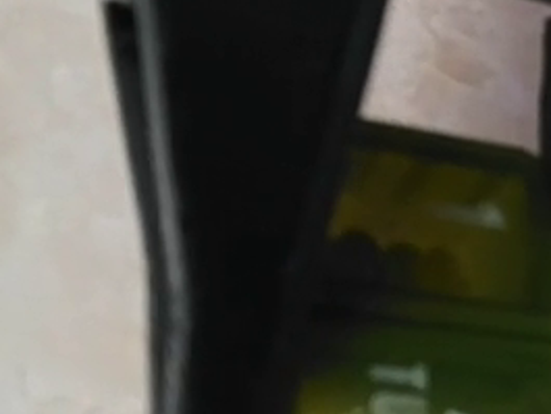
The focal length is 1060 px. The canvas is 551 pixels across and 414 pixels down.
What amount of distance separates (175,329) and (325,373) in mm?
19

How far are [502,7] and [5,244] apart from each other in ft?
0.588

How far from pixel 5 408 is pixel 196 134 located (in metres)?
0.180

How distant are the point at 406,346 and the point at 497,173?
3.1cm

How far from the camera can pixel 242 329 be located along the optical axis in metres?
0.090

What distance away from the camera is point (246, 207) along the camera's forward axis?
0.280 ft

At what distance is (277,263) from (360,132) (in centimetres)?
4.3

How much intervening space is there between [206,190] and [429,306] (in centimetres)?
3.9

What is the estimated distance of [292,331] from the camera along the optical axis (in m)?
0.091

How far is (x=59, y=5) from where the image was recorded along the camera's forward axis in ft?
0.999

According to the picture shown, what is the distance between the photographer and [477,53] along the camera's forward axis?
0.330m

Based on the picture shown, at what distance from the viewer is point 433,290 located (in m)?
0.117

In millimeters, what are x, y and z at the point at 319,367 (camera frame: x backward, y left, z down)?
(-106, -4, 16)

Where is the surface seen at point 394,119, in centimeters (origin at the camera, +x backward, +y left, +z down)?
(-31.0, -3.5, -2.6)

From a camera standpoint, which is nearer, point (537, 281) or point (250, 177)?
point (250, 177)

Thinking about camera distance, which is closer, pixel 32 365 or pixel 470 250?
pixel 470 250

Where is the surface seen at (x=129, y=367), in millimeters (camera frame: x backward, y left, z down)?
(-257, 35, 39)

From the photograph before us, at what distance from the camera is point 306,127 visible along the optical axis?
0.271ft

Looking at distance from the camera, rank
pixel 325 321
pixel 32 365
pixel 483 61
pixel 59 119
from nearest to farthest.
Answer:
pixel 325 321 < pixel 32 365 < pixel 59 119 < pixel 483 61

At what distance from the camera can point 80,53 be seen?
0.298 m

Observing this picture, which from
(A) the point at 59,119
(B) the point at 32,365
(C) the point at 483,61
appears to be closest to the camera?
(B) the point at 32,365

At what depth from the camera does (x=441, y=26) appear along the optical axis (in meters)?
0.333

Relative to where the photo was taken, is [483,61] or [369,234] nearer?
[369,234]
